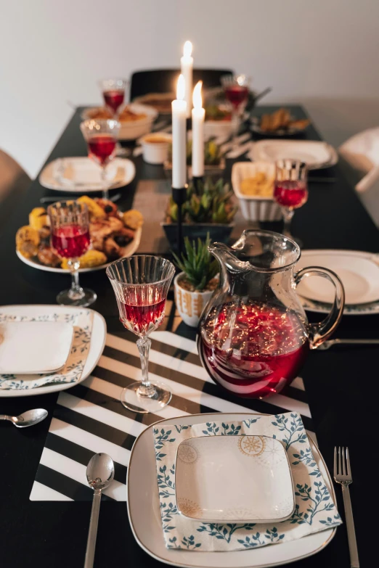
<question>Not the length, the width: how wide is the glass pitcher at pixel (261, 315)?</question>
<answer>17.8 centimeters.</answer>
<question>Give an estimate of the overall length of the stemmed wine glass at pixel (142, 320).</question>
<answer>21.9 centimeters.</answer>
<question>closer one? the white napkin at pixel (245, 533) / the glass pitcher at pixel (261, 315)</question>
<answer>The white napkin.</answer>
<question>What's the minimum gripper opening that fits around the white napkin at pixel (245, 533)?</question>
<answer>19.9 centimeters.</answer>
